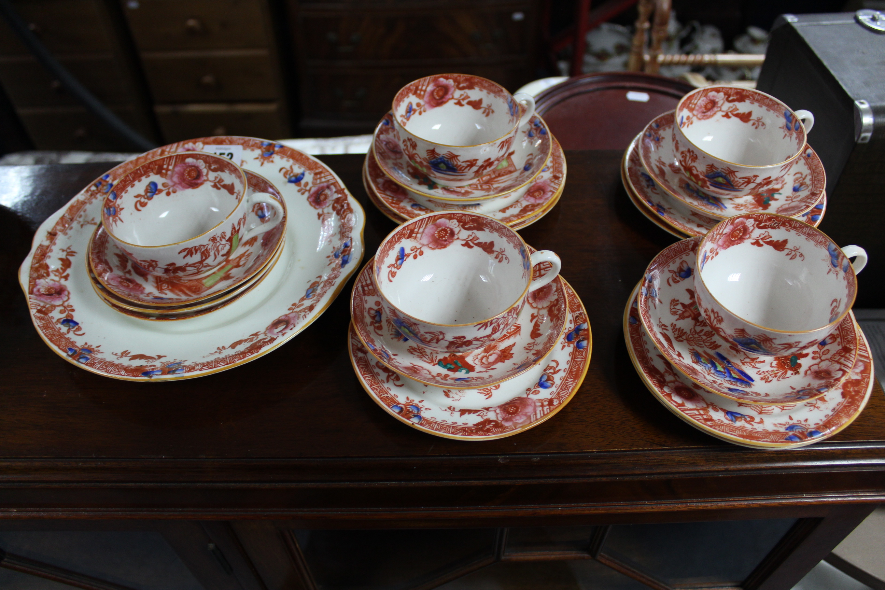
Before the grasp: does the teacup at (x=457, y=279) fit within a 8 centimeters grip aperture? True or false? false
Sanity check: how long is the large serving plate really in cm? Number only. 22.6
The teacup at (x=457, y=279) or the stacked cup and saucer at (x=753, y=332): which one is nearer the camera? stacked cup and saucer
